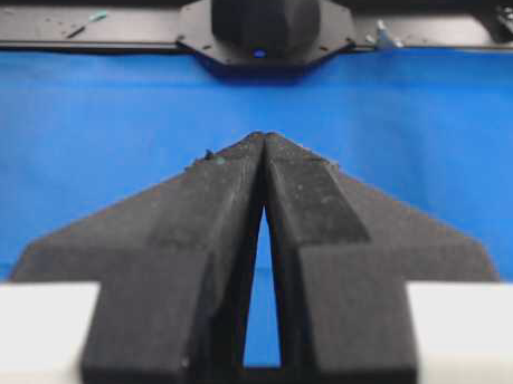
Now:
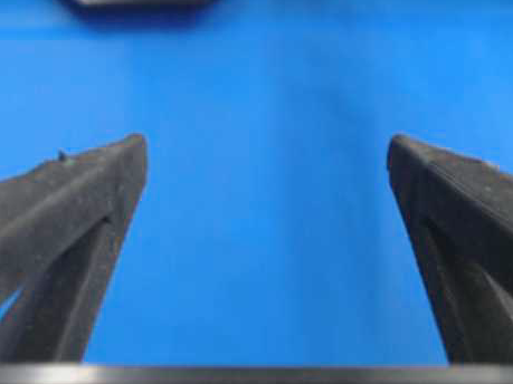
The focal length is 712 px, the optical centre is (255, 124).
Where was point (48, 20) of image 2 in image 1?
[198, 78]
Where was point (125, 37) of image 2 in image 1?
[249, 88]
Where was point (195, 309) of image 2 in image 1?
hidden
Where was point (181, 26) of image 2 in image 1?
[287, 84]
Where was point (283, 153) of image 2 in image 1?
[358, 151]
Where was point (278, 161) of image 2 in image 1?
[355, 155]
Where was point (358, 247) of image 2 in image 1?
[410, 200]
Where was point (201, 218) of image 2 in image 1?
hidden
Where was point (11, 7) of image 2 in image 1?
[173, 70]
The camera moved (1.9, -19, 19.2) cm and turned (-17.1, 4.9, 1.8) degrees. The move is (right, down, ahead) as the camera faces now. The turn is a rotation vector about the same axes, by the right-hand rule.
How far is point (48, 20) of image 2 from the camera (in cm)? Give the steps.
Same point in image 1: (198, 78)
Lens distortion: small
With the camera's turn undone = (198, 78) rotated by (17.1, -4.9, -1.8) degrees = (125, -145)
Disparity in y = -145 − 20 = -165 px
Pixels from centre = -145 − 124 = -269 px
Depth = (focal length × move down − pixels from centre × move ahead) / disparity = (712 × (-19) − (-269) × 19.2) / (-165) = (-13528 − (-5164.8)) / (-165) = -8363.2 / (-165) = 50.7 cm
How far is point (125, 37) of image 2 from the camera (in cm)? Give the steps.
Same point in image 1: (249, 88)
Lens distortion: small
With the camera's turn undone = (249, 88) rotated by (17.1, -4.9, -1.8) degrees = (180, -135)
Disparity in y = -135 − 37 = -172 px
Pixels from centre = -135 − 124 = -259 px
Depth = (focal length × move down − pixels from centre × move ahead) / disparity = (712 × (-19) − (-259) × 19.2) / (-172) = (-13528 − (-4972.8)) / (-172) = -8555.2 / (-172) = 49.7 cm
